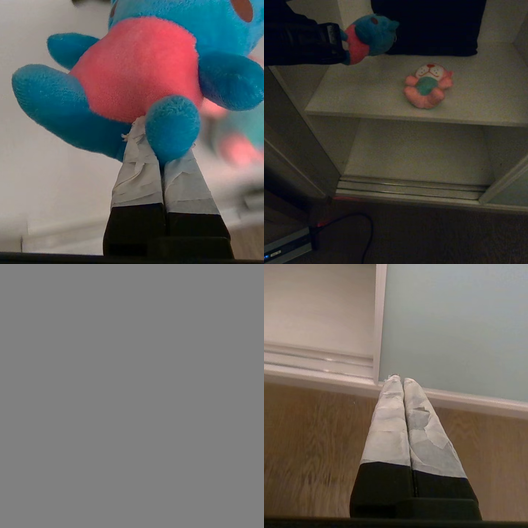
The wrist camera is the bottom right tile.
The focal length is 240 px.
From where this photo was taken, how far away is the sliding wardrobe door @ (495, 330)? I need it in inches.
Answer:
Approximately 18.8 inches.
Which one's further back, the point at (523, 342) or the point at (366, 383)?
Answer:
Probably the point at (366, 383).
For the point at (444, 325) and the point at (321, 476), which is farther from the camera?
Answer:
The point at (321, 476).
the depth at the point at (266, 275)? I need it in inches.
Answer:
Looks like 32.7 inches.
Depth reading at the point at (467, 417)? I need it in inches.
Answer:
Roughly 30.5 inches from the viewpoint.
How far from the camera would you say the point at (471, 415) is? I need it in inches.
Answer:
About 30.7 inches.
